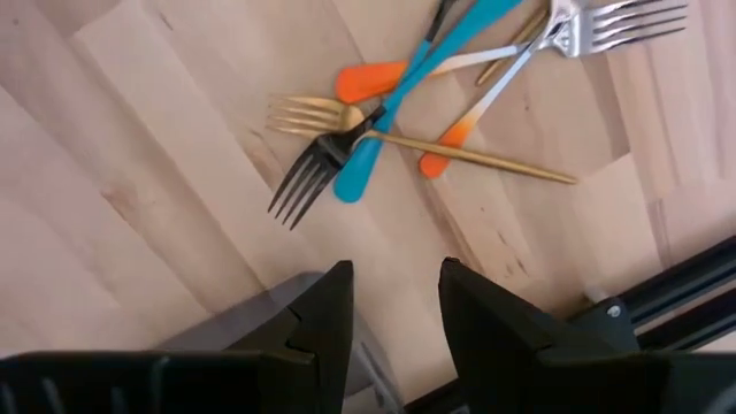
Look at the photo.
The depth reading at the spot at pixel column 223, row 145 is 9.1 inches.
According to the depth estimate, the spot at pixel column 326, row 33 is 8.5 inches from the camera.
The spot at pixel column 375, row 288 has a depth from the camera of 11.1 inches.
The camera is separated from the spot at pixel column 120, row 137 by 8.8 inches.
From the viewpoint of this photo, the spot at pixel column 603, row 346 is 2.4 inches away.
